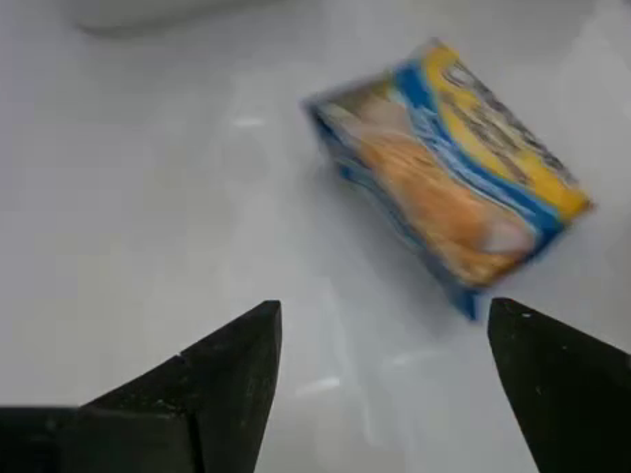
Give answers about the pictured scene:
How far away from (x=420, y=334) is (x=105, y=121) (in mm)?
202

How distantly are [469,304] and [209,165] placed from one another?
0.151 metres

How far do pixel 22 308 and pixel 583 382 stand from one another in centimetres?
21.8

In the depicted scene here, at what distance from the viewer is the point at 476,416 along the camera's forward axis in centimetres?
19.5

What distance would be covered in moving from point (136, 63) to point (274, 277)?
0.158 meters

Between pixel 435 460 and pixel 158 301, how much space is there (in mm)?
142

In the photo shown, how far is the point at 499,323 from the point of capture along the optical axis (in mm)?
97

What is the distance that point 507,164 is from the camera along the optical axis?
0.727 ft

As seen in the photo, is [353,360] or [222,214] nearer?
[353,360]

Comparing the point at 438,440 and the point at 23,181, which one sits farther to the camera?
the point at 23,181

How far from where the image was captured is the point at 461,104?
0.236m

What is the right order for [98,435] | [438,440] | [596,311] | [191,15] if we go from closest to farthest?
1. [98,435]
2. [438,440]
3. [596,311]
4. [191,15]

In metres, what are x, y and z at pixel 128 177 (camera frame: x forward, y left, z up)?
(0.233, 0.096, 0.030)

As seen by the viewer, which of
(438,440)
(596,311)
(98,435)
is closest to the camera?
(98,435)

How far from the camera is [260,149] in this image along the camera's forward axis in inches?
9.76

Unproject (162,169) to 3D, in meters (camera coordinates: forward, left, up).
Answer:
(0.237, 0.080, 0.035)

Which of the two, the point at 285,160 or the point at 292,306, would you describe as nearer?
the point at 292,306

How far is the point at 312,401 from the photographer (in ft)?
0.633

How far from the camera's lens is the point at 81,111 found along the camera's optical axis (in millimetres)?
248

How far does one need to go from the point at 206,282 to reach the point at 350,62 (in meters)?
0.169

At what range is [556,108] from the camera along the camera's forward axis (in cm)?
28.2

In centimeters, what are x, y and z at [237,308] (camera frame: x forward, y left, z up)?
(20.8, 3.6, -3.4)

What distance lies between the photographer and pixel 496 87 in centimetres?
28.5
